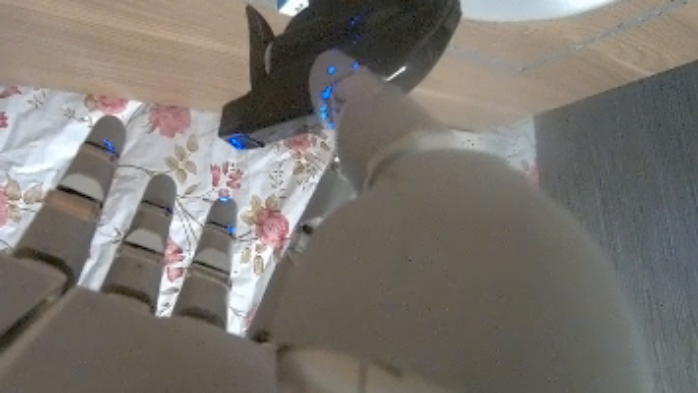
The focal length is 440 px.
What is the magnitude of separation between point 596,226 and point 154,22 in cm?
186.8

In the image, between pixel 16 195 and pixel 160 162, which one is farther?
pixel 160 162

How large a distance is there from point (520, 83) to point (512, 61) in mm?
89

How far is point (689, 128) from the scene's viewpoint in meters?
1.77

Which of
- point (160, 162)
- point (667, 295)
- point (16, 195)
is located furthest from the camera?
point (667, 295)

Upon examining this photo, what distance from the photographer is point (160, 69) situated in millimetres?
485

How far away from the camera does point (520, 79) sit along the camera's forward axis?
2.296 ft

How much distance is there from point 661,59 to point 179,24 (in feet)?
2.10

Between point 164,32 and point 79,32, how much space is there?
0.08 m

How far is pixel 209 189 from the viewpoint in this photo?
59.1cm

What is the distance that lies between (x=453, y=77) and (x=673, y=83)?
1487 mm

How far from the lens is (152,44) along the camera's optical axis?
435mm

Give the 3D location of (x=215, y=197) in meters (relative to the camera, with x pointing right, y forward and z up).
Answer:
(-0.190, 0.593, -0.001)

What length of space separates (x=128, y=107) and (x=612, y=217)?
181.5 centimetres

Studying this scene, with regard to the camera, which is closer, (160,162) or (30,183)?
(30,183)

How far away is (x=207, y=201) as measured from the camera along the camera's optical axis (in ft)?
1.92

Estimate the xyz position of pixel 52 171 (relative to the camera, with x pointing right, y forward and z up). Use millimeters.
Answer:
(-359, 470, 29)

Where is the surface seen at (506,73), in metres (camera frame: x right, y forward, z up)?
(0.202, 0.671, 0.153)

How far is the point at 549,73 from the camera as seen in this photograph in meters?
0.69

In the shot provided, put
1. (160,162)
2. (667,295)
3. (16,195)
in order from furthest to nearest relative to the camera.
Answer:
(667,295) → (160,162) → (16,195)

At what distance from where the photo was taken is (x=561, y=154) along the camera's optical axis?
6.519ft

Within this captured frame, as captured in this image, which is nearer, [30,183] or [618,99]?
[30,183]

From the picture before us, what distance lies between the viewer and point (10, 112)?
1.474 feet
